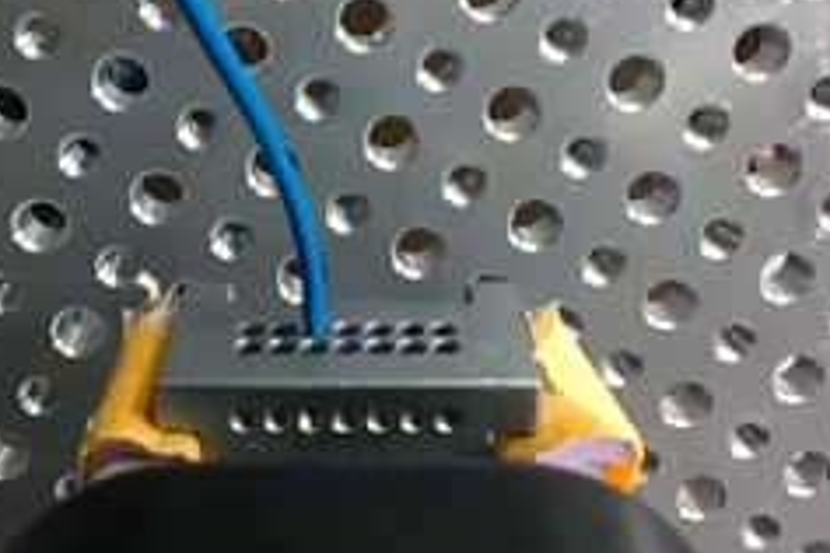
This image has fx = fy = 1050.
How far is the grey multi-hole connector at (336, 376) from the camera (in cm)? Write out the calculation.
Physical size ≈ 4.1 cm
Endpoints: (158, 381), (536, 372)
Size in the image = sqrt((536 - 158)^2 + (381 - 372)^2) = 378 px
Depth = focal length * physical size / size in the image = 1050 * 4.1 / 378 = 11.4 cm
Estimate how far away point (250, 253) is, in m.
0.178
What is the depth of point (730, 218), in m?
0.179
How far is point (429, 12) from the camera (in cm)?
16.6
